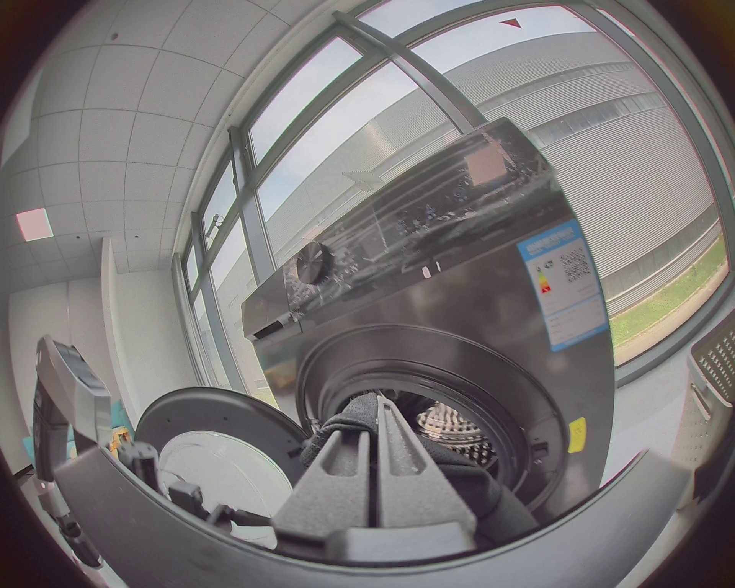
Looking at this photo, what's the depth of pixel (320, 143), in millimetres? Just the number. 1100
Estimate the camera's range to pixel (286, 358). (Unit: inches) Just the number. 13.8
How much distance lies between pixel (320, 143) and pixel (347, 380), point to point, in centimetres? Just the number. 141.3
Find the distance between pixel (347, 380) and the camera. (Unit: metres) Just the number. 0.287
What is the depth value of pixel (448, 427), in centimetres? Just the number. 48.8
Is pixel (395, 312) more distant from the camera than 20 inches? no
